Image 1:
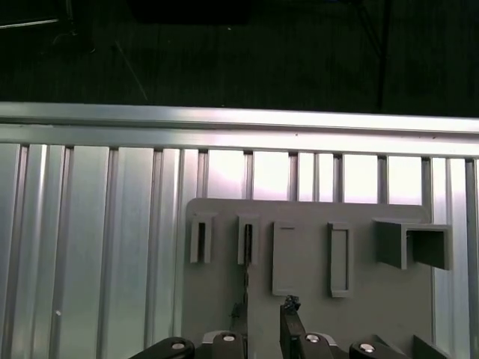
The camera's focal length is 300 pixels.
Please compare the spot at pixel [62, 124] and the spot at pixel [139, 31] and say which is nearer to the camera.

The spot at pixel [62, 124].

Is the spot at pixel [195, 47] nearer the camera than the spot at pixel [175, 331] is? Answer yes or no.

No.

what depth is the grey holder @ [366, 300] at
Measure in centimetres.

About 25 centimetres.

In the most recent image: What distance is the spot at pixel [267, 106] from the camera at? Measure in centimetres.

About 107 centimetres.

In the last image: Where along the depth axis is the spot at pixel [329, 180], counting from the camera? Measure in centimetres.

About 26 centimetres.

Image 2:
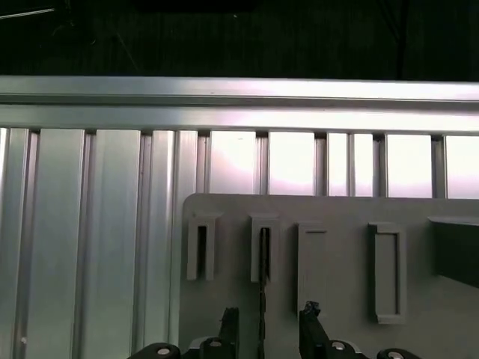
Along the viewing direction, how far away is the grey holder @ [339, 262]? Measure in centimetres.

About 19 centimetres.

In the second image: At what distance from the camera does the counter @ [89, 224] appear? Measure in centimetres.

About 20 centimetres.

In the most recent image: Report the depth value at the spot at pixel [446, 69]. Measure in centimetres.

About 101 centimetres.

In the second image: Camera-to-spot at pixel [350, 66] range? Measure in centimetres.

About 101 centimetres.

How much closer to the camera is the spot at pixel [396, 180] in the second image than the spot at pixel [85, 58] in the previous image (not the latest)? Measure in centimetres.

88 centimetres.

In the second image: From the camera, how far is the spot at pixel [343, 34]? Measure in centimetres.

About 102 centimetres.

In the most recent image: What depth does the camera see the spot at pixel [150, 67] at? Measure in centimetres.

About 101 centimetres.

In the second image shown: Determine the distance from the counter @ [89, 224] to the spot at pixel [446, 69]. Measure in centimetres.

About 123 centimetres.

